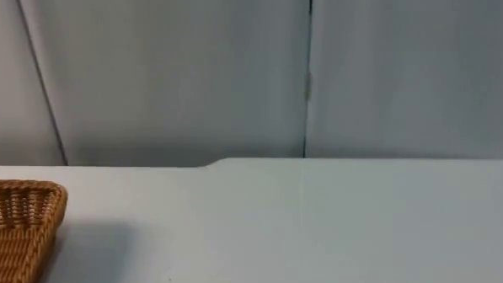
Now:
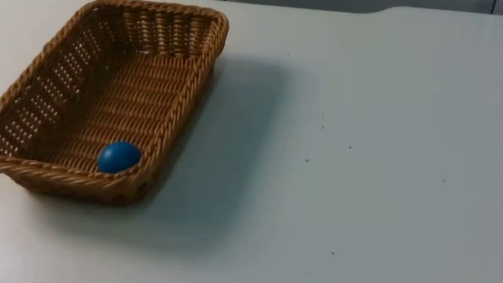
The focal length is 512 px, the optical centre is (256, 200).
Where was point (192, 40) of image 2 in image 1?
[32, 211]
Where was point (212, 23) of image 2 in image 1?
[51, 194]
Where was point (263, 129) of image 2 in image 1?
out of view
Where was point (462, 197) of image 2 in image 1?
out of view
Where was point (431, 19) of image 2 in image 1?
[256, 167]
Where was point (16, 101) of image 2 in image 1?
out of view
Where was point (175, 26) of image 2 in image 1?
[13, 200]
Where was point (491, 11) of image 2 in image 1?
[303, 154]
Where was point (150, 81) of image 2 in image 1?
out of view
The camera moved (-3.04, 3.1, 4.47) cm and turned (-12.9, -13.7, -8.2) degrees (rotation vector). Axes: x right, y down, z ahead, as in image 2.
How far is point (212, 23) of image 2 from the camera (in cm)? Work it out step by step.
Same point in image 1: (51, 194)
Lens distortion: small
With the camera's turn undone = (51, 194) rotated by (12.9, 13.7, 8.2) degrees = (190, 60)
Shift in y = 60 - 23 = 37 px
Pixels from centre = 60 - 200 = -140 px
Depth = (focal length · move down - pixels from centre · move ahead) / shift = (512 · 3.1 - (-140) · 4.47) / 37 = (1587.2 - (-625.8)) / 37 = 2213 / 37 = 59.8 cm
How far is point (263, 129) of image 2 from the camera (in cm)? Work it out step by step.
Same point in image 1: out of view, so can't triangulate
Depth by eye ≈ 55.8 cm
